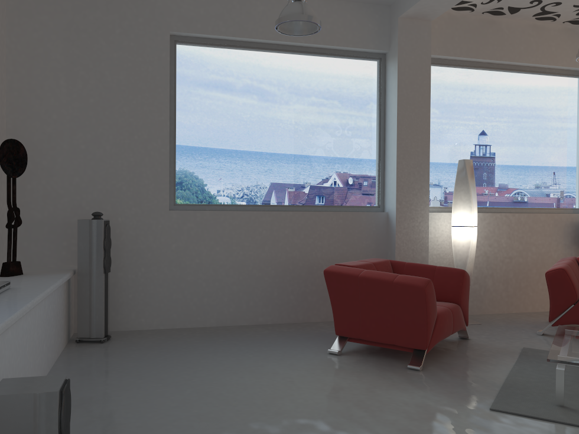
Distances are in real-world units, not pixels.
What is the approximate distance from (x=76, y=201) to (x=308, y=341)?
102 inches

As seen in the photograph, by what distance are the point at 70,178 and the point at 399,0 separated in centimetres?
388

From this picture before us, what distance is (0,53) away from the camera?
4728 millimetres

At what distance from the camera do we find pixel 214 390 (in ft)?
11.4

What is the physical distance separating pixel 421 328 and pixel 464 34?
12.3 ft

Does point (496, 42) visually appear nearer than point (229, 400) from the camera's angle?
No

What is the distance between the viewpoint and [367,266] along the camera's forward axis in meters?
4.75

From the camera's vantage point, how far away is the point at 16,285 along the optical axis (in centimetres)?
376

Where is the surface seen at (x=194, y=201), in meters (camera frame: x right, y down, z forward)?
(-0.99, -0.16, 5.47)

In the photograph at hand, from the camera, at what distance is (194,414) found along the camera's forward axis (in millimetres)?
3065

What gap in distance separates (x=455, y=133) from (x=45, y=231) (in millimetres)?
4618

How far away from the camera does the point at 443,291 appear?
4.80m

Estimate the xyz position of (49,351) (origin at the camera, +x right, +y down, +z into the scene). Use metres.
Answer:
(-1.78, 0.99, 3.85)

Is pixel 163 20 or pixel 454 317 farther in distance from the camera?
pixel 163 20

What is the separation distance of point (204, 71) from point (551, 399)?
169 inches

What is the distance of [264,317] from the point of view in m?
5.55

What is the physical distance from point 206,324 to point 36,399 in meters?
3.09

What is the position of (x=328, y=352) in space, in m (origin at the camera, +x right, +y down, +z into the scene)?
(0.33, 1.15, 4.42)

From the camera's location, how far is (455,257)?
5.73 metres

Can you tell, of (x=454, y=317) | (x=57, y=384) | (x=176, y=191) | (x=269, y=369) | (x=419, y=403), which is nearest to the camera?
(x=57, y=384)

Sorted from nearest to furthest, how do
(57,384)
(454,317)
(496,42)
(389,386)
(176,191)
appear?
(57,384)
(389,386)
(454,317)
(176,191)
(496,42)

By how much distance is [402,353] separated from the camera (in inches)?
175

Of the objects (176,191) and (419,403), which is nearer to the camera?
(419,403)
